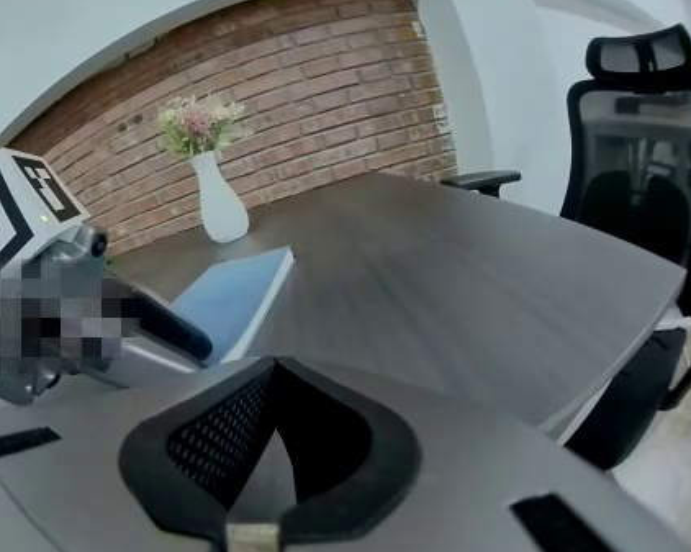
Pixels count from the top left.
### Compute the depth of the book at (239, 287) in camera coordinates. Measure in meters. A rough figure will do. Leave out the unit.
0.29

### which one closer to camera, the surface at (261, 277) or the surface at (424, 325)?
surface at (424, 325)

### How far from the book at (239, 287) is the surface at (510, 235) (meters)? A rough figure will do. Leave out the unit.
0.32

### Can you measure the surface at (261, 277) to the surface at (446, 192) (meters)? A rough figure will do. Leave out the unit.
0.37

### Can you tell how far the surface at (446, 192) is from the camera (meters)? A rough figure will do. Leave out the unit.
0.45

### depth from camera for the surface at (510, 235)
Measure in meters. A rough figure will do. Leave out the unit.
0.27

